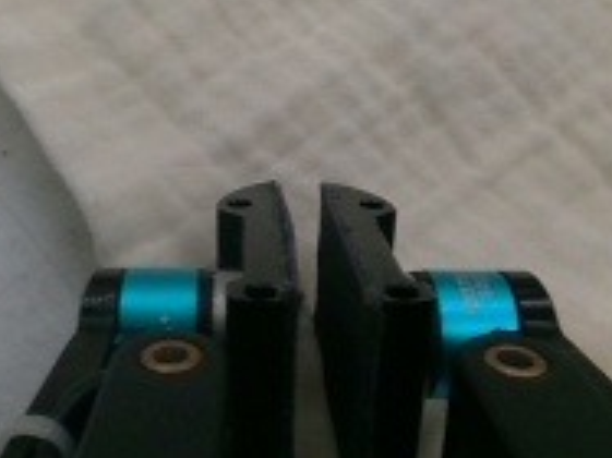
(1) Estimate depth: the cloth at pixel x=518, y=17.
1: 7 cm
2: 15 cm
3: 3 cm
Solution: 2
(2) Distance, the cloth at pixel x=518, y=17 to point x=610, y=201?
1: 5 cm
2: 7 cm
Solution: 1
(3) For this image, determine the depth of point x=351, y=354.
1: 5 cm
2: 3 cm
3: 8 cm
4: 2 cm
Solution: 3
(4) Depth estimate for point x=11, y=364, please.
1: 6 cm
2: 10 cm
Solution: 2
(5) Depth to point x=610, y=201, please.
1: 22 cm
2: 4 cm
3: 7 cm
4: 13 cm
Solution: 4
(6) Point x=34, y=243 or point x=276, y=279, which one's closer?
1: point x=34, y=243
2: point x=276, y=279
Solution: 2
(7) What distance separates point x=580, y=211 from the camera?
1: 12 cm
2: 6 cm
Solution: 1
(8) Tell me the distance from the viewpoint to point x=325, y=361.
1: 9 cm
2: 5 cm
3: 2 cm
Solution: 1
